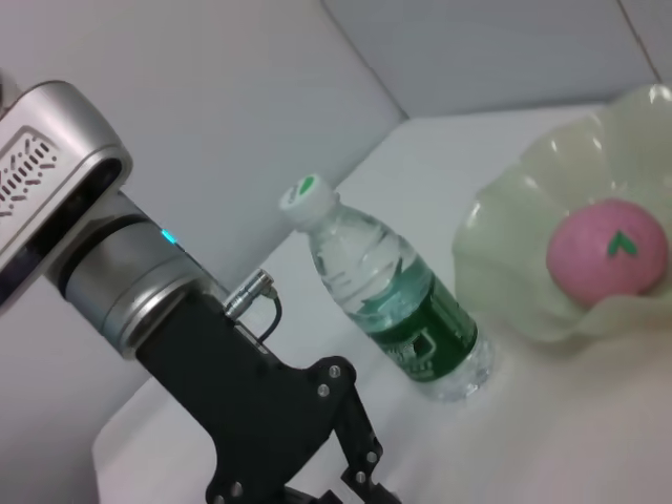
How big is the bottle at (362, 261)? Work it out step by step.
Physical size ≈ 17.9 cm
Edges: (294, 186), (477, 389)
Apparent size = √((477 − 294)² + (389 − 186)²) = 273 px
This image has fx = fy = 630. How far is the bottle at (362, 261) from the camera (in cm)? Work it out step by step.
Depth = focal length × physical size / apparent size = 630 × 17.9 / 273 = 41.3 cm
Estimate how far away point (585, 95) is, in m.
0.604
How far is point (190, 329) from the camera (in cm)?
30.3
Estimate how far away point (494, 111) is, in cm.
73.1
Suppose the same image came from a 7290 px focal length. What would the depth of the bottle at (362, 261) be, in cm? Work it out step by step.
Depth = focal length × physical size / apparent size = 7290 × 17.9 / 273 = 478.0 cm
